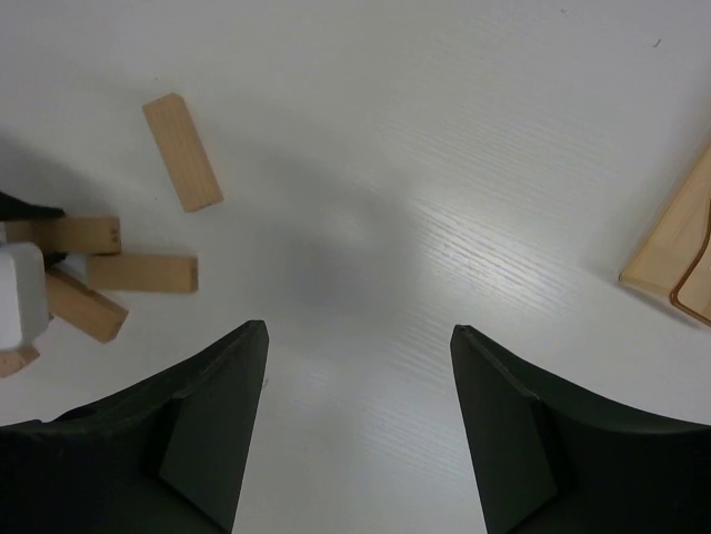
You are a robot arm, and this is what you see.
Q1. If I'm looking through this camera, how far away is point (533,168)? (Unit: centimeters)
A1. Somewhere near 29.2 cm.

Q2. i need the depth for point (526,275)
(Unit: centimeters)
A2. Approximately 30.2 cm.

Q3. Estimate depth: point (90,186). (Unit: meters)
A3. Point (90,186) sits about 0.307 m away.

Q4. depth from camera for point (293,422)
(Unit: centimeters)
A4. Somewhere near 32.4 cm.

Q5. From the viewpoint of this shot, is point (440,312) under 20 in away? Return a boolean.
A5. True

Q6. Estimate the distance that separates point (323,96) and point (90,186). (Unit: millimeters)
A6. It comes to 177 mm.

